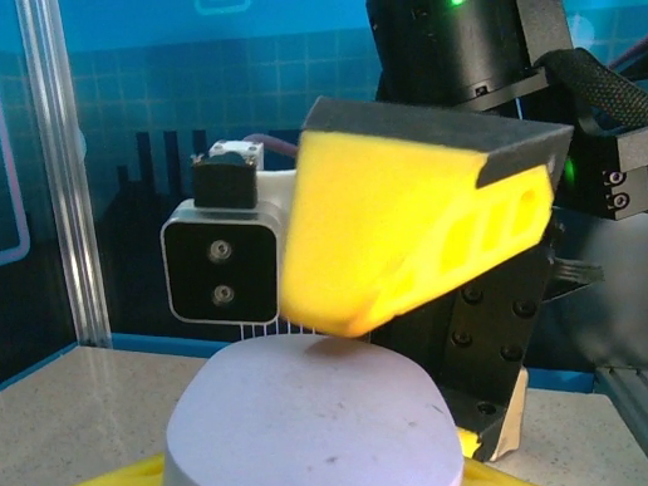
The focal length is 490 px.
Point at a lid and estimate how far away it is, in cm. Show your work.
Position in the image: (313, 476)
Opposite edges: (167, 456), (461, 468)
Apparent size = sqrt((461 - 167)^2 + (468 - 456)^2) = 294 px
Real size ≈ 3.4 cm
Distance from the camera = focal length * real size / apparent size = 490 * 3.4 / 294 = 5.7 cm
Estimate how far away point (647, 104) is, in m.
0.179
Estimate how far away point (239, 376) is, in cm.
7.3
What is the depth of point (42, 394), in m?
0.585
